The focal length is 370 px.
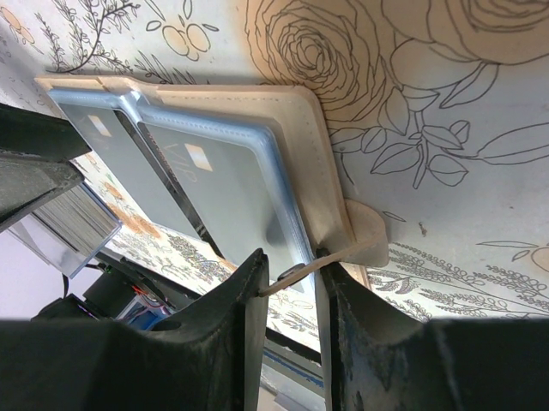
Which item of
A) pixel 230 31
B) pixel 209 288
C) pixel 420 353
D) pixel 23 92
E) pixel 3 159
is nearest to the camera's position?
pixel 420 353

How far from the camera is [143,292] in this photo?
0.595m

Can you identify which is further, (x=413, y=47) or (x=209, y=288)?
(x=209, y=288)

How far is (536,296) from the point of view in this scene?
10.0cm

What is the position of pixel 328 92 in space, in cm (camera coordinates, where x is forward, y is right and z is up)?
(9.1, 1.4, 2.8)

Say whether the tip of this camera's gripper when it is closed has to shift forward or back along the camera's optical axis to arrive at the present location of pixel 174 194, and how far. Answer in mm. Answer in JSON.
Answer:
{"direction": "forward", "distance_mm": 34}

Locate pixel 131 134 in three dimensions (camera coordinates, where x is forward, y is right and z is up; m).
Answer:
(0.161, -0.061, 0.030)

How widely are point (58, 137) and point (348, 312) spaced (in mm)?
194

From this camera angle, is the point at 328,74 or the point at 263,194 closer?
the point at 328,74

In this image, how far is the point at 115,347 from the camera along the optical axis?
34 mm

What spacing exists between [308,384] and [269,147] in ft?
1.202

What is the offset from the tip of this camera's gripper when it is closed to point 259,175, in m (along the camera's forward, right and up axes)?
(-0.030, -0.012, 0.029)

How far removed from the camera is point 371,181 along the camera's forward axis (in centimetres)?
10.6

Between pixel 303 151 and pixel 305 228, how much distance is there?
3.6 cm

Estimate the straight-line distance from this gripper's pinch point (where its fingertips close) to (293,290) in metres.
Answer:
0.072

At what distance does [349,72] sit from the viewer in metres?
0.083

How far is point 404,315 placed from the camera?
0.264 ft

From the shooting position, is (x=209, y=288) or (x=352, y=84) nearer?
(x=352, y=84)

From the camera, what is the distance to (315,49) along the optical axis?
0.084m

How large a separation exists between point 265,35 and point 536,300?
0.104 metres

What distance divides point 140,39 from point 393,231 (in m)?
0.102

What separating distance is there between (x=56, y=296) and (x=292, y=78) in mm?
901

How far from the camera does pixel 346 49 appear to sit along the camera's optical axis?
0.079 m

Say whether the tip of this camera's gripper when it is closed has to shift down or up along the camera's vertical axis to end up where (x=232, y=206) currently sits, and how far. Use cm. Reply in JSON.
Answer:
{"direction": "up", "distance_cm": 1.9}

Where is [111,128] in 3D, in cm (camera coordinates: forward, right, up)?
(16.8, -7.2, 3.4)

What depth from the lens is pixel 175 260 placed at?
0.339 metres

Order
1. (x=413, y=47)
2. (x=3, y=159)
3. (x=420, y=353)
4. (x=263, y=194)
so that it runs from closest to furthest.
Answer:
(x=420, y=353) < (x=413, y=47) < (x=263, y=194) < (x=3, y=159)
